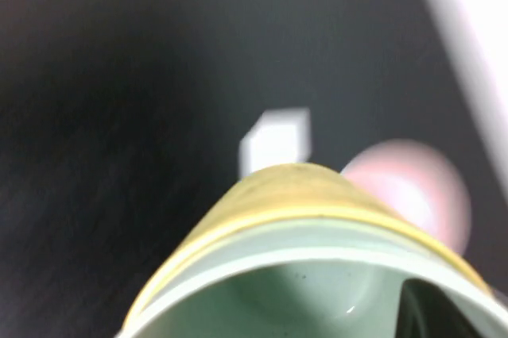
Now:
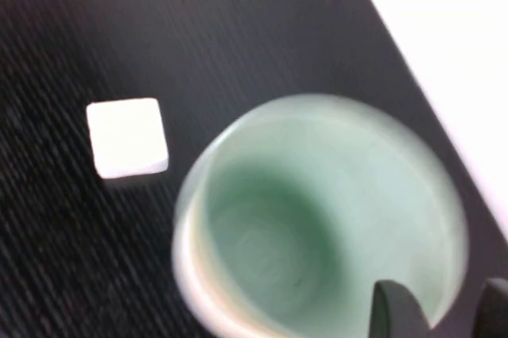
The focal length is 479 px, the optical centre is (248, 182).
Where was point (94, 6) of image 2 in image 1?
[233, 66]
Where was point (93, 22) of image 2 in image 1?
[232, 78]
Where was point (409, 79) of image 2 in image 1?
[469, 126]
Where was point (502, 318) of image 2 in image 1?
on the gripper
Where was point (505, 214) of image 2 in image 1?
out of view
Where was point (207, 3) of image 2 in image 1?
[313, 65]
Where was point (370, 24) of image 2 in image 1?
[438, 82]
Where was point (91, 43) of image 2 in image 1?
[229, 92]
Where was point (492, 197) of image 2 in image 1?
out of view
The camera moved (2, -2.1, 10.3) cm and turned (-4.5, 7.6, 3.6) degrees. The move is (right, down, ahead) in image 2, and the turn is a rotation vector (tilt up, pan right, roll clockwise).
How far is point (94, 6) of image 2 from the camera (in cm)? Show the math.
In image 1: (233, 66)
Lens distortion: small
Corrected for the turn = (233, 66) rotated by (4.5, -7.6, -3.6) degrees = (159, 27)
Shift in x = 159 - 94 = 65 px
Pixels from centre = 159 - 248 = -89 px
Depth = (focal length * move right - pixels from centre * move ahead) / shift = (479 * 2 - (-89) * 10.3) / 65 = (958 - (-916.7)) / 65 = 1874.7 / 65 = 28.8 cm
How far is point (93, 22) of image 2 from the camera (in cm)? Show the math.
In image 1: (232, 78)
Lens distortion: small
Corrected for the turn = (232, 78) rotated by (4.5, -7.6, -3.6) degrees = (159, 39)
Shift in x = 159 - 93 = 66 px
Pixels from centre = 159 - 248 = -89 px
Depth = (focal length * move right - pixels from centre * move ahead) / shift = (479 * 2 - (-89) * 10.3) / 66 = (958 - (-916.7)) / 66 = 1874.7 / 66 = 28.4 cm
